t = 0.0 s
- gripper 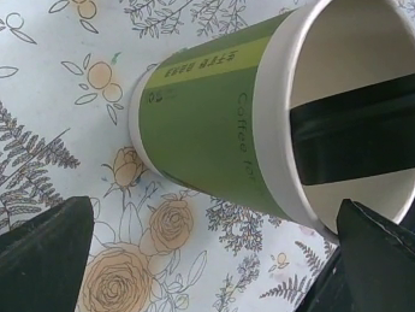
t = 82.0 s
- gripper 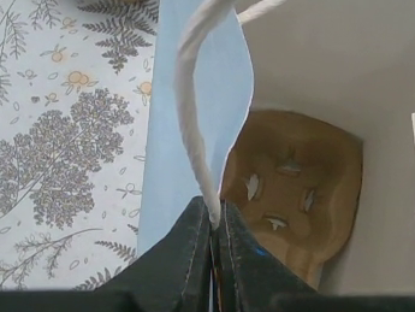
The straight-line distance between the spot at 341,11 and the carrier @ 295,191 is 13.4cm.
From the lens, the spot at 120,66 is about 40.5cm away.
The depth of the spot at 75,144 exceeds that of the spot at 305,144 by 6.5cm.
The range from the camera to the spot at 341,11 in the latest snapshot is 23.6cm.
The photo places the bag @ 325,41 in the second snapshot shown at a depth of 25.5cm.
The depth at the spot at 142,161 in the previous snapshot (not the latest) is 22.9cm.
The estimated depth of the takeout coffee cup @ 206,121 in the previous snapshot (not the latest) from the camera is 16.5cm.
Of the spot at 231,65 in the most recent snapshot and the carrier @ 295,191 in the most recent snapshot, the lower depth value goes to the spot at 231,65 in the most recent snapshot.
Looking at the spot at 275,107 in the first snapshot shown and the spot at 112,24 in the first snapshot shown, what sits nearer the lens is the spot at 275,107 in the first snapshot shown.
